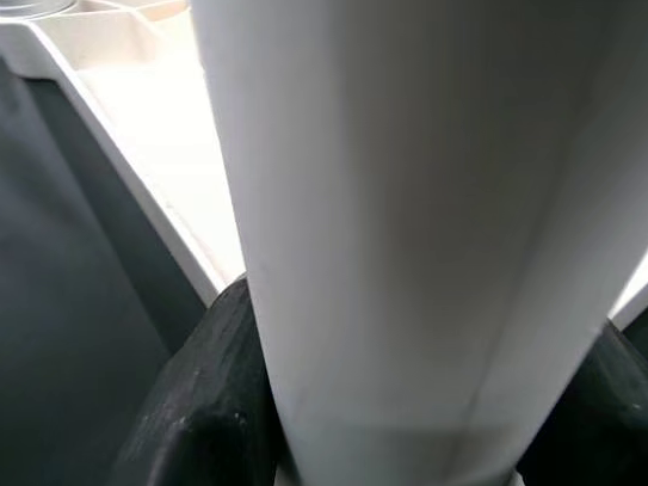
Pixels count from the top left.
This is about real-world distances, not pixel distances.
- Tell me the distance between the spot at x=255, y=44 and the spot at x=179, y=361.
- approx 4.2 centimetres
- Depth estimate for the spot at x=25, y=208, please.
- Approximately 25.8 centimetres.
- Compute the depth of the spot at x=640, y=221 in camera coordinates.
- Maybe 4.9 centimetres.
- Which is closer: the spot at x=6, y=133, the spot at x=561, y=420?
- That would be the spot at x=561, y=420.
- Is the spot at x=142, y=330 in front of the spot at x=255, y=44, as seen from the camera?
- No
